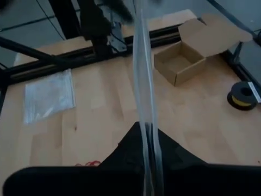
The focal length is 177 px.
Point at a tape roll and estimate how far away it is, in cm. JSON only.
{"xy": [242, 95], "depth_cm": 42.8}
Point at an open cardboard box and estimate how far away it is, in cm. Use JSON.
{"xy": [188, 54], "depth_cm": 54.0}
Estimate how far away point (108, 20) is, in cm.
52.5
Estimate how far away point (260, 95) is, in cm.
42.3
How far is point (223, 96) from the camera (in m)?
0.469
